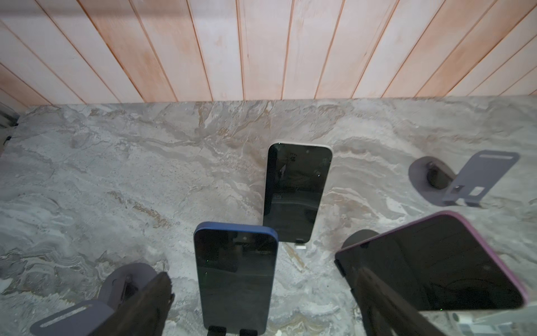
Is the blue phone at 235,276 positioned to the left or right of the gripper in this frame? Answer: Left.
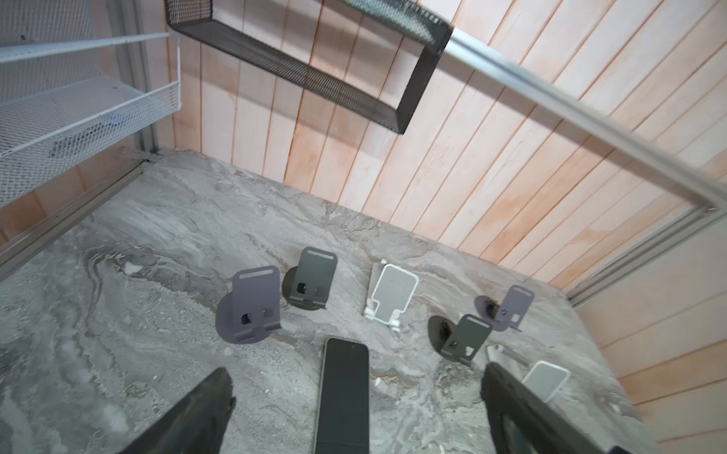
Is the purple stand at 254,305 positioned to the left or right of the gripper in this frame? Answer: Left.
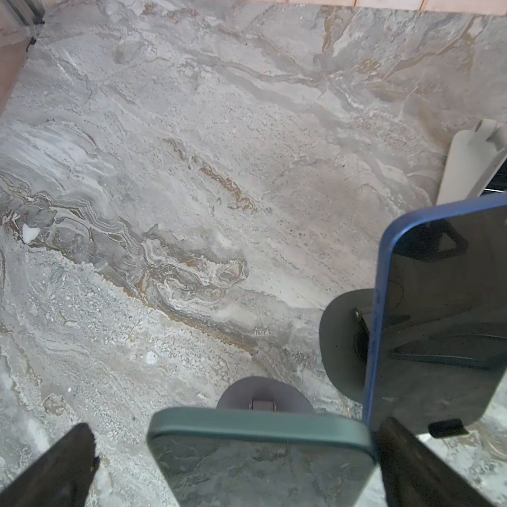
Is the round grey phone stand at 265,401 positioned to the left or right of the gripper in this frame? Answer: Right.
